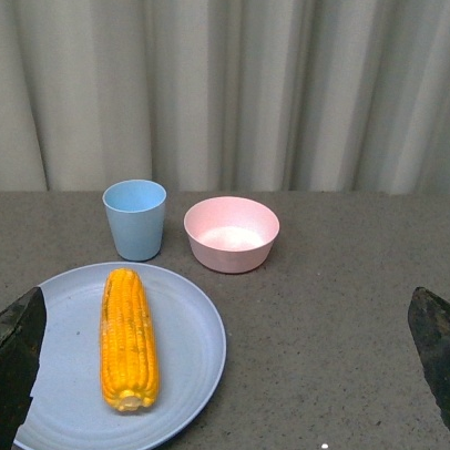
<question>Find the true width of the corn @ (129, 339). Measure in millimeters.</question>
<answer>About 49 mm</answer>
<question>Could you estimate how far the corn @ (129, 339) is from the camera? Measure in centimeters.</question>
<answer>About 38.6 cm</answer>
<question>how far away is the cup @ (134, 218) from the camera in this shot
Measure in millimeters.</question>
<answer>About 518 mm</answer>
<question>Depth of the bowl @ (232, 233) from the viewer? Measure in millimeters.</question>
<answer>About 603 mm</answer>
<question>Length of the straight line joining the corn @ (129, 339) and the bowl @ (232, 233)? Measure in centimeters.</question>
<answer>About 25.7 cm</answer>
